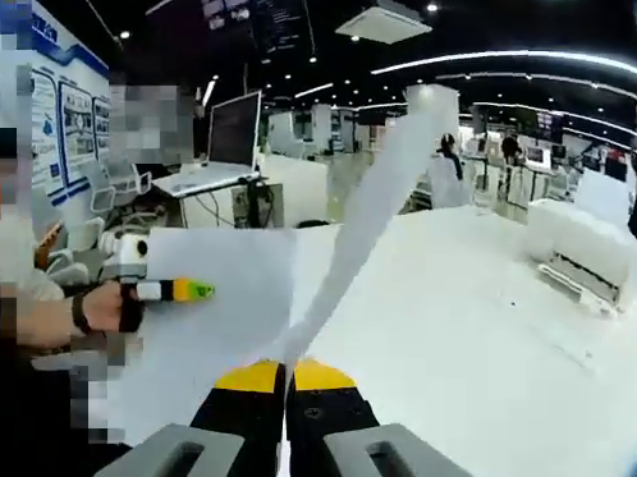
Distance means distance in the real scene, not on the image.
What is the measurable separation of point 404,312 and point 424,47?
15.208 feet

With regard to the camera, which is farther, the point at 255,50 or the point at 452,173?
the point at 452,173

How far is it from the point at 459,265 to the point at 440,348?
0.287 metres

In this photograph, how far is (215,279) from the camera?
0.318 meters

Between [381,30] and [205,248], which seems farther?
[381,30]

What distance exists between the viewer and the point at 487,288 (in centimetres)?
45.6

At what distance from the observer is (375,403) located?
9.69 inches

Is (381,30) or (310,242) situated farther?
(381,30)

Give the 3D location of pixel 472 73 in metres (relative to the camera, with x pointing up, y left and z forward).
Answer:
(3.320, -3.295, 4.101)

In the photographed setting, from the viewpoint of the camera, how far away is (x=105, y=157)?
268.6 cm

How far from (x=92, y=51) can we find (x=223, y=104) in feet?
10.372

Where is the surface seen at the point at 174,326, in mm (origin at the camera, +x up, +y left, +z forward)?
(-131, 206, 338)

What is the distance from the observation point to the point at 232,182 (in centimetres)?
69.5

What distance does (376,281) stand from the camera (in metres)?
0.485

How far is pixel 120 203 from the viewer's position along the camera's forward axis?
7.881 ft

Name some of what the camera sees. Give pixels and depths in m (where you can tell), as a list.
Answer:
- white printer (583,261)
- monitor (235,133): 0.775 m
- white table (487,351): 0.304 m
- single sheet (379,216)

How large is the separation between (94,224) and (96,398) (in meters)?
1.823

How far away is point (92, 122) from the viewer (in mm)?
2191
